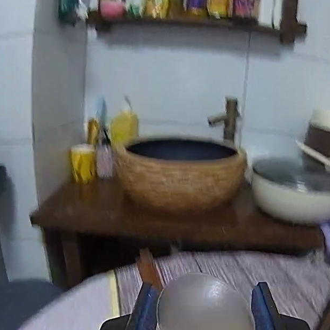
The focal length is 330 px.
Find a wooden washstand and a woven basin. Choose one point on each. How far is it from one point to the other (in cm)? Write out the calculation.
Wooden washstand: at (177, 219), depth: about 86.0 cm
Woven basin: at (181, 171), depth: about 80.6 cm
Offset across the image: about 12.1 cm
Depth offset = 86.0 - 80.6 = 5.4 cm
Distance = sqrt(offset across the image^2 + depth offset^2) = sqrt(12.1^2 + 5.4^2) = 13.3 cm
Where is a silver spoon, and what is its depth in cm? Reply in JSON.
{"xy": [203, 320], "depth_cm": 12.2}
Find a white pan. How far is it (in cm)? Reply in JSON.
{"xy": [297, 193], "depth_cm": 81.0}
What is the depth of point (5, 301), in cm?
83.3
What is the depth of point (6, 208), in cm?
88.1
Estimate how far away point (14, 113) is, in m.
0.77
